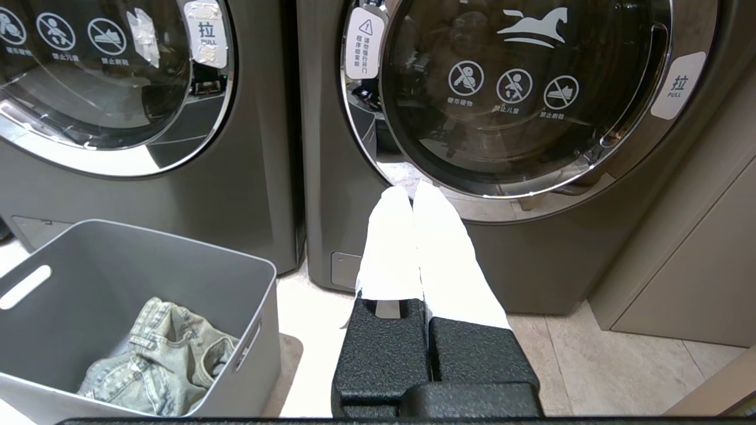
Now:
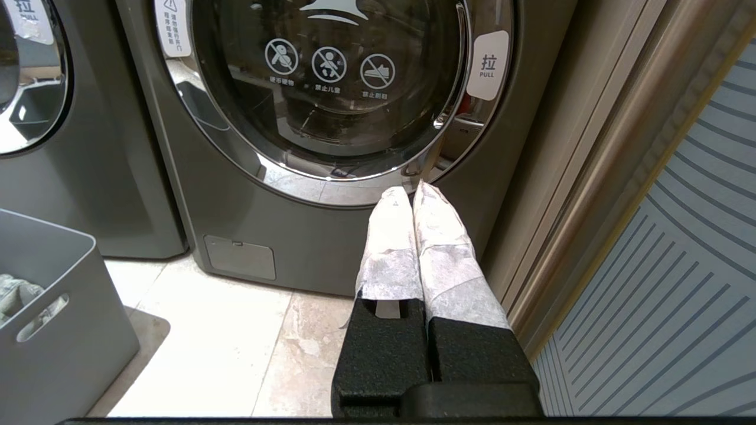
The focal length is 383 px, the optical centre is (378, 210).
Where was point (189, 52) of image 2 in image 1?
[375, 74]
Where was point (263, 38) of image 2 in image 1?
[450, 60]
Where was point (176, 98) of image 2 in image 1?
[342, 117]
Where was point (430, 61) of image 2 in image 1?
[614, 82]
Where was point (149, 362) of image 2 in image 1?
[292, 382]
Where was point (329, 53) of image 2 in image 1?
[517, 75]
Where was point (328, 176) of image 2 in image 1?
[483, 193]
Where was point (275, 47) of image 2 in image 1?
[461, 69]
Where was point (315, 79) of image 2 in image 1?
[496, 100]
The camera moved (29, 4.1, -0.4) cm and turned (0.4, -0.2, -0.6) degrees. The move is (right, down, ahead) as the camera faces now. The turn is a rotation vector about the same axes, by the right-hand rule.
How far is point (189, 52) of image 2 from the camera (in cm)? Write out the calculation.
Same point in image 1: (375, 74)
Lens distortion: small
Without the rotation = (375, 74) rotated by (-0.4, 0.2, 0.6) degrees = (378, 77)
Disparity in x = 378 − 189 = 189 px
Pixels from centre = 378 − 378 = 0 px
Depth = (focal length × move right − pixels from centre × move ahead) ÷ disparity = (383 × 29 − 0 × (-0.4)) ÷ 189 = (11107 − 0) ÷ 189 = 11107 ÷ 189 = 58.8 cm
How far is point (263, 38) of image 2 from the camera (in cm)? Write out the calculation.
Same point in image 1: (450, 60)
Lens distortion: small
Without the rotation = (450, 60) rotated by (-0.4, 0.2, 0.6) degrees = (453, 64)
Disparity in x = 453 − 263 = 190 px
Pixels from centre = 453 − 378 = 75 px
Depth = (focal length × move right − pixels from centre × move ahead) ÷ disparity = (383 × 29 − 75 × (-0.4)) ÷ 190 = (11107 − (-30)) ÷ 190 = 11137 ÷ 190 = 58.6 cm
